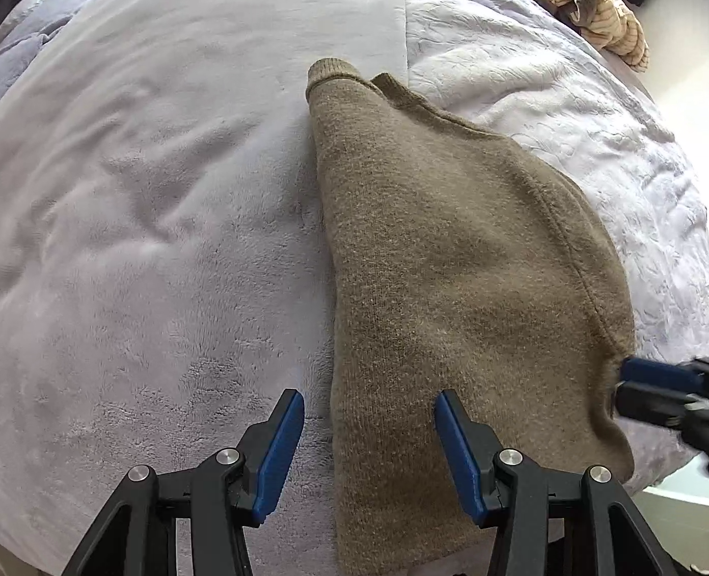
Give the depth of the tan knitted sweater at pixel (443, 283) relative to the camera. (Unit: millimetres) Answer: 134 mm
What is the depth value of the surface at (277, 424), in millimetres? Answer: 87 mm
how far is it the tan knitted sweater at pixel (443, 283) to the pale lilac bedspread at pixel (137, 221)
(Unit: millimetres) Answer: 176 mm
